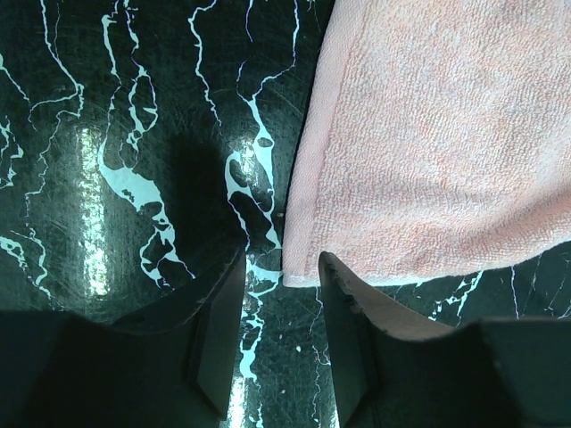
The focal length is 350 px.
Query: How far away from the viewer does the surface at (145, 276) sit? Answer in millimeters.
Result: I'd estimate 168 millimeters.
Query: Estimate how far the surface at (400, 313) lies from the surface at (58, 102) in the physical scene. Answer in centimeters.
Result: Just about 14.9 centimeters.
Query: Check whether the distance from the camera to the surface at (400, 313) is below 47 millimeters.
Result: no
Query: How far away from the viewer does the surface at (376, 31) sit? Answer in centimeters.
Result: It's 16.7 centimeters away.
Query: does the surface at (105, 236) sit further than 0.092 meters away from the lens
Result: yes
